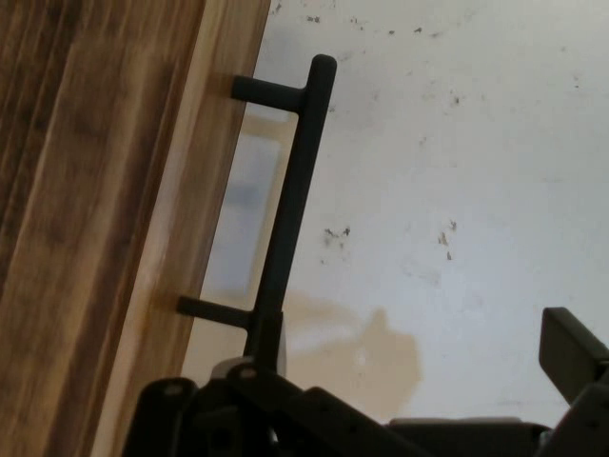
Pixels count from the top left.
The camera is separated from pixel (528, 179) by 382mm.
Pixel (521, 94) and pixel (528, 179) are 58mm apart.
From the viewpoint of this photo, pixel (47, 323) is 244mm away.
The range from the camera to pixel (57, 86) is 256mm.
